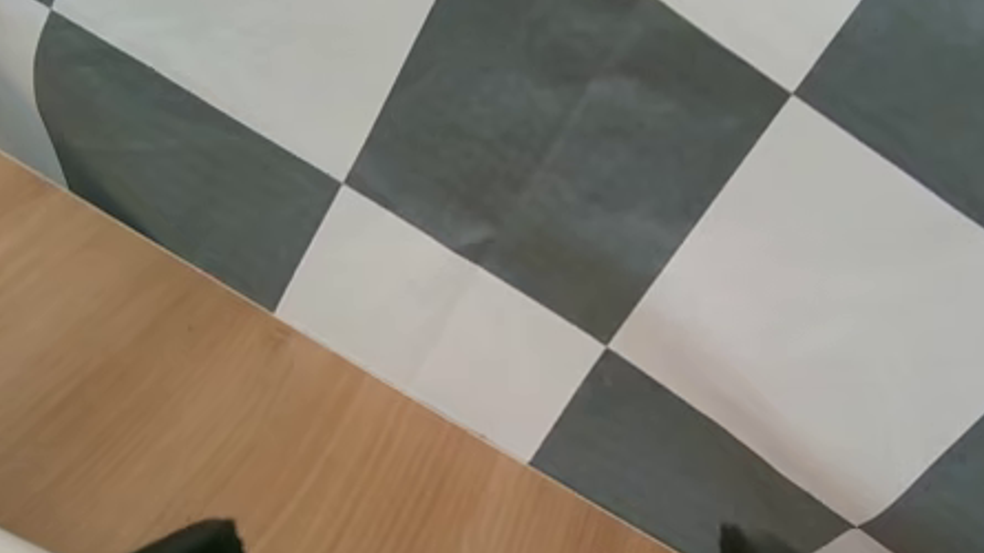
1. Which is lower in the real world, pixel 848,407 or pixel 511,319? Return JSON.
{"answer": "pixel 511,319"}
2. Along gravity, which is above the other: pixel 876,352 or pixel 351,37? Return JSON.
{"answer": "pixel 876,352"}
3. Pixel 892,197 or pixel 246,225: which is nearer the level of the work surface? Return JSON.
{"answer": "pixel 246,225"}
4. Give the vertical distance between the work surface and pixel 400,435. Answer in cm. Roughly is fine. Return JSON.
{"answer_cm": 0}
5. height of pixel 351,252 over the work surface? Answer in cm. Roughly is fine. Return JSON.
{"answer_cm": 5}
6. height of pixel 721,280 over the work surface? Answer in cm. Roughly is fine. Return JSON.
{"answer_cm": 14}
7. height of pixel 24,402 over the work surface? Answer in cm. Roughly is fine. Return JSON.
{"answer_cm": 0}
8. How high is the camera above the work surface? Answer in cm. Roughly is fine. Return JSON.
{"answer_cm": 34}
